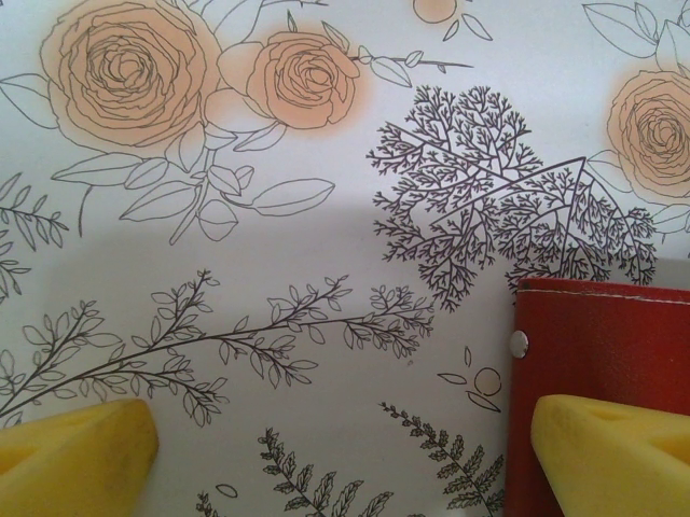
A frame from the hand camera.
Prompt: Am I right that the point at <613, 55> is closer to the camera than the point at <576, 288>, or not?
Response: No

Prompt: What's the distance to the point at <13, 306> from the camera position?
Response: 92 millimeters.

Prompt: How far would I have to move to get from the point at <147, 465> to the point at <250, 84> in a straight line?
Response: I'd say 92 millimeters.

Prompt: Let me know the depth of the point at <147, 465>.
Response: Around 90 millimeters.

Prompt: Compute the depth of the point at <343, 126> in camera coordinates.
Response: About 107 millimeters.

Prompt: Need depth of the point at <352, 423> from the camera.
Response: Roughly 101 millimeters from the viewpoint.

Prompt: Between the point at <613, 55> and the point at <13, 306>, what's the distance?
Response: Somewhere around 170 millimeters.

